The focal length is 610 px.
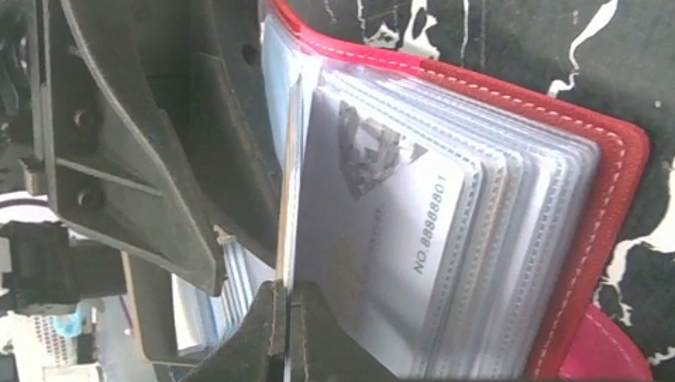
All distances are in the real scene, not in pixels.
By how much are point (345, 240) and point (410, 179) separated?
1.02 inches

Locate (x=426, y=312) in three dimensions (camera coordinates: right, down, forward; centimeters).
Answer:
(1.9, 2.6, 13.3)

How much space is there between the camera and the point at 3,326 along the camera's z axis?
1.456 meters

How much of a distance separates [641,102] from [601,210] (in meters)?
0.024

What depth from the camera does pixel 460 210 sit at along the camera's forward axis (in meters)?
0.124

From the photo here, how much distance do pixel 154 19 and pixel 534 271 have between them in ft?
0.482

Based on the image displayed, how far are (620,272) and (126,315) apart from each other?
0.643 metres

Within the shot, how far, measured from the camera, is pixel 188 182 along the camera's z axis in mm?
183

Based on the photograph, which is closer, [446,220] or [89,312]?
[446,220]

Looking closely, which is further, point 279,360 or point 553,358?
point 553,358

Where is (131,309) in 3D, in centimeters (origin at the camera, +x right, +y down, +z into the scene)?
(-10.3, 5.9, 29.8)

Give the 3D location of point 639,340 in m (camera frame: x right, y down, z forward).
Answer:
(0.064, 0.032, 0.133)

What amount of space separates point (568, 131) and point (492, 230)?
29 mm

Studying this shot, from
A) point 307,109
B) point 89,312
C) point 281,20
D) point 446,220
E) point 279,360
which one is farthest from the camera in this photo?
point 89,312

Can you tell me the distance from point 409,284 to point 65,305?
0.509 meters

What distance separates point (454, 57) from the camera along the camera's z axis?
18.0cm

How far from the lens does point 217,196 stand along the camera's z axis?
0.659ft

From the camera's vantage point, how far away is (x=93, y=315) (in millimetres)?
1046

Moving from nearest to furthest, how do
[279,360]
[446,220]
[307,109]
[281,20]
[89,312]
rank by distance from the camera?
[279,360] < [446,220] < [307,109] < [281,20] < [89,312]

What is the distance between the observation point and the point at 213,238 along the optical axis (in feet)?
0.580

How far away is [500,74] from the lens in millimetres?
164

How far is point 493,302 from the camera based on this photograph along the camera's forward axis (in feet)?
0.438

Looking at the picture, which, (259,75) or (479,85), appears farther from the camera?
(259,75)
